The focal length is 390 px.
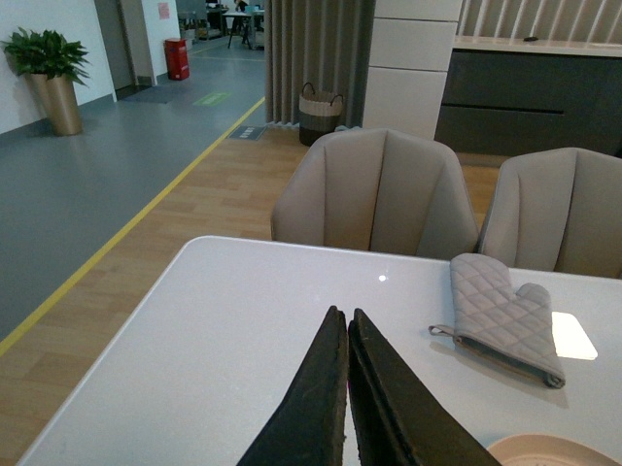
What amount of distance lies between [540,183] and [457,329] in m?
0.43

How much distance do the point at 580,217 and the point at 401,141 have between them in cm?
40.9

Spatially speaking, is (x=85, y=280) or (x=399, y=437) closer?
(x=399, y=437)

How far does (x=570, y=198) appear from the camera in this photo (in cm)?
80.6

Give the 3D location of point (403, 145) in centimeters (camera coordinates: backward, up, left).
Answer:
(-81.9, 19.7, -19.7)

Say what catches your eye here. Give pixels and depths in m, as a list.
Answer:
- bench [214,341]: 0.575 m

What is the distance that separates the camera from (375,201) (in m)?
0.86

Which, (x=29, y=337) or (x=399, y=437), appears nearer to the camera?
(x=399, y=437)

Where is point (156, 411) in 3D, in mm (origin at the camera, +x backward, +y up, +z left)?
(-473, -212, 189)

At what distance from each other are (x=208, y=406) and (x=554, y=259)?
2.558 feet

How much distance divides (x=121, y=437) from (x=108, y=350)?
14.7cm

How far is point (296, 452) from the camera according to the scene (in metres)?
0.06

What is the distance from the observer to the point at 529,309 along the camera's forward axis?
610 millimetres

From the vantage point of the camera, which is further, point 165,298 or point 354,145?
point 354,145

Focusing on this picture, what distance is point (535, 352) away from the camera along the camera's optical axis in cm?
52.0

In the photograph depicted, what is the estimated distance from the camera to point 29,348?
1.44 meters

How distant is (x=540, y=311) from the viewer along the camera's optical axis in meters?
0.60

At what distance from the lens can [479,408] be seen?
0.48 meters
